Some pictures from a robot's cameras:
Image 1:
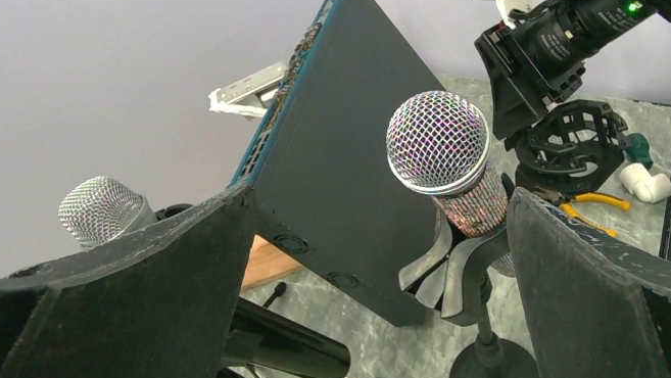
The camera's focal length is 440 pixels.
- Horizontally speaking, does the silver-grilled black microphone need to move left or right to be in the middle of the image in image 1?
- Right.
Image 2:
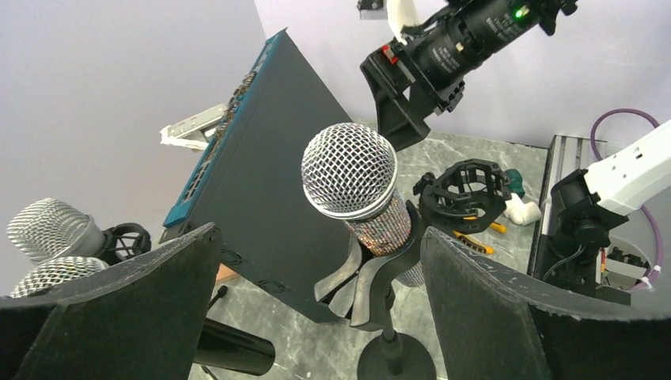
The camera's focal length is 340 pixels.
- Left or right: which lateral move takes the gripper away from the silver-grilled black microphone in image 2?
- Right.
